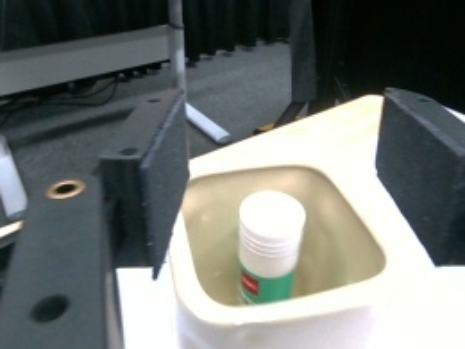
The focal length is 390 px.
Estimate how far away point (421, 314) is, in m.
0.240
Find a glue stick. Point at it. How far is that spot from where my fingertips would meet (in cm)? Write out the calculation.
Where the fingertips would meet: at (290, 143), depth ≈ 11.2 cm
Glue stick: at (272, 213), depth ≈ 16.0 cm
Forward = object depth − fingertip depth = 16.0 − 11.2 = 4.8 cm
Right of the fingertips ≈ -0.3 cm
Down from the fingertips ≈ 3.0 cm
Distance = √(forward² + right² + down²) = √(4.8² + (-0.3)² + 3.0²) = 5.7 cm
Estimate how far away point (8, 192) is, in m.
1.244
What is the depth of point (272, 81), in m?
2.152
